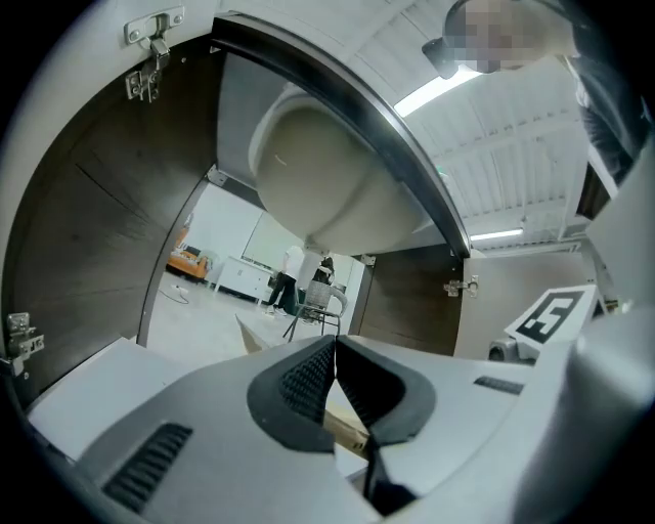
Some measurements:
the point at (376,302) range from camera - 0.617 m
the point at (381,322) depth from viewpoint - 0.557 m
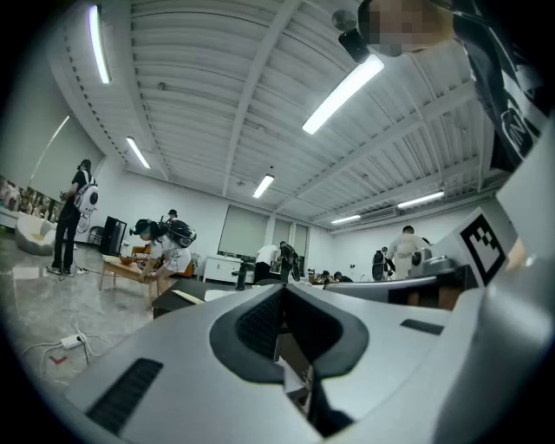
the point at (331,189) range from camera - 3.179 m
the point at (291,140) depth from viewpoint - 1.983 m
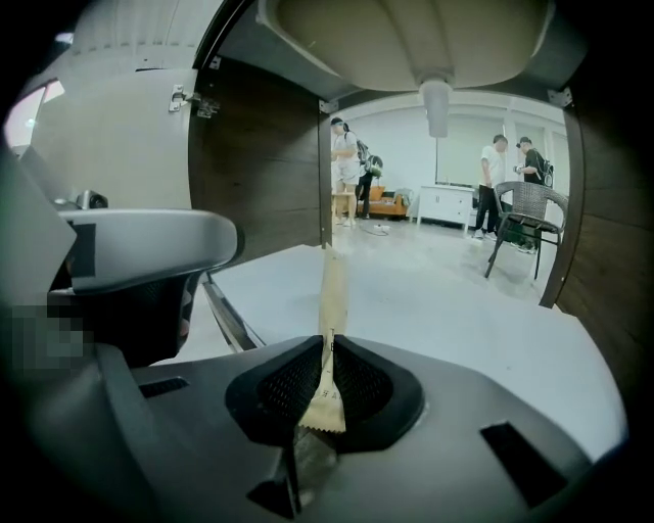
the point at (463,217) range from camera - 2.225 m
the point at (307,184) depth from viewpoint - 0.456 m
